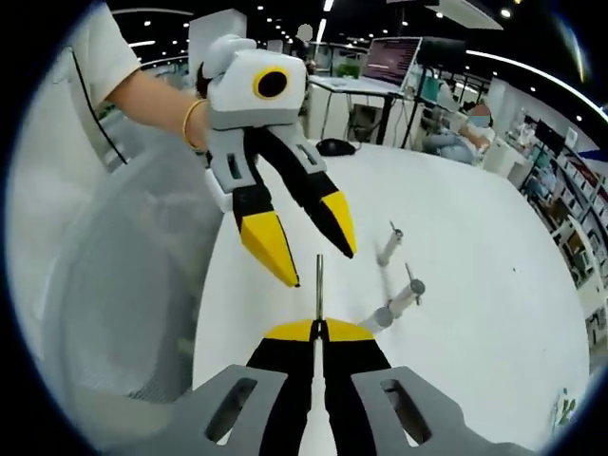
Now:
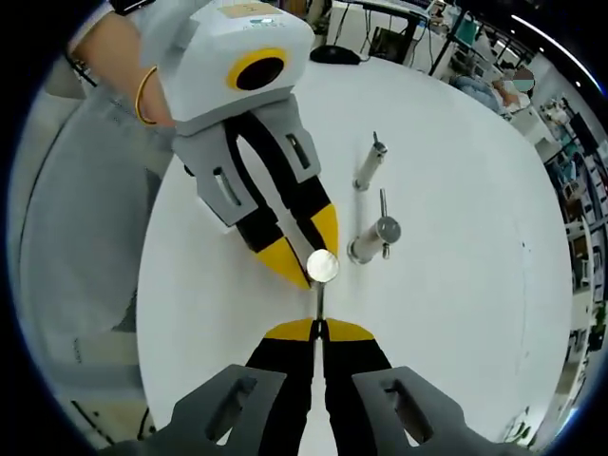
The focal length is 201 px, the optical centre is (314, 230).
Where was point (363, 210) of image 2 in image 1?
[388, 280]
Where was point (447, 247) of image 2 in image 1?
[453, 292]
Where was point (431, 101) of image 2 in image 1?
[417, 176]
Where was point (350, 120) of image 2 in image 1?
[361, 210]
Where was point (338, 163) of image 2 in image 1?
[362, 248]
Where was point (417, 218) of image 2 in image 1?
[427, 278]
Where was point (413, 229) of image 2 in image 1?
[426, 286]
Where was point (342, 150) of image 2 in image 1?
[362, 237]
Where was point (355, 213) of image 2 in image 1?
[383, 284]
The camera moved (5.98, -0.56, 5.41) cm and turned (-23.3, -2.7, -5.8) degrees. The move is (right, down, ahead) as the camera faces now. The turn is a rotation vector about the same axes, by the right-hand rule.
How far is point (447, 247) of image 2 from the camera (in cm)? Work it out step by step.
Match in image 1: (453, 292)
Lens distortion: too large to triangulate
Depth ≈ 20.1 cm
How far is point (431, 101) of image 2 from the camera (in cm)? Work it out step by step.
Match in image 1: (417, 176)
Lens distortion: too large to triangulate
Depth ≈ 31.0 cm
